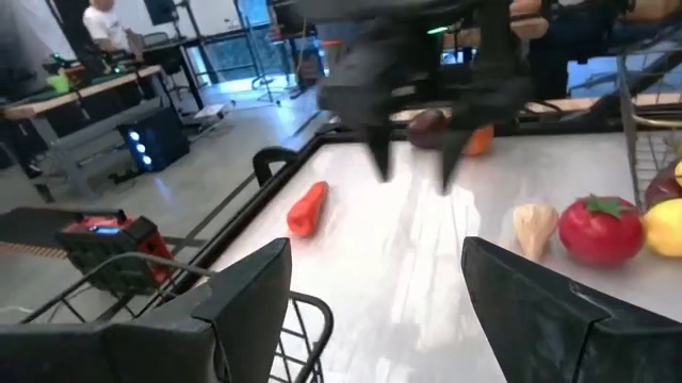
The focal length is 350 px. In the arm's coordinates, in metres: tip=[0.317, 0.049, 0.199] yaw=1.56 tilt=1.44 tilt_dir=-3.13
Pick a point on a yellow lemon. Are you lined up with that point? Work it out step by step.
Yellow lemon: pixel (662, 219)
Going straight down, the gripper lands: below the picture
Error right in the picture ≈ 0.269 m
Error up in the picture ≈ 0.190 m
Picture right, in the arm's axes = (cos(yaw), sin(yaw)) = (cos(1.56), sin(1.56)) = (0.011, 1.000)
Picture up, in the arm's axes = (-sin(yaw), cos(yaw)) = (-1.000, 0.011)
Move = error right * picture right + error up * picture up = 0.269 * (0.011, 1.000) + 0.190 * (-1.000, 0.011) = (-0.187, 0.271) m
New position = tip + move = (0.317, 0.049) + (-0.187, 0.271) = (0.130, 0.320) m
Length of the move = sqrt((-0.187)^2 + 0.271^2) = 0.329 m
Lined up (within 0.02 m)? 0.329 >= 0.02, so no
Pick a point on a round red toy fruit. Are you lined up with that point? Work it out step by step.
Round red toy fruit: pixel (600, 225)
Going straight down, the gripper lands: below the picture
Error right in the picture ≈ 0.203 m
Error up in the picture ≈ 0.178 m
Picture right, in the arm's axes = (cos(yaw), sin(yaw)) = (cos(1.56), sin(1.56)) = (0.011, 1.000)
Picture up, in the arm's axes = (-sin(yaw), cos(yaw)) = (-1.000, 0.011)
Move = error right * picture right + error up * picture up = 0.203 * (0.011, 1.000) + 0.178 * (-1.000, 0.011) = (-0.176, 0.205) m
New position = tip + move = (0.317, 0.049) + (-0.176, 0.205) = (0.141, 0.254) m
Length of the move = sqrt((-0.176)^2 + 0.205^2) = 0.270 m
Lined up (within 0.02 m)? 0.270 >= 0.02, so no
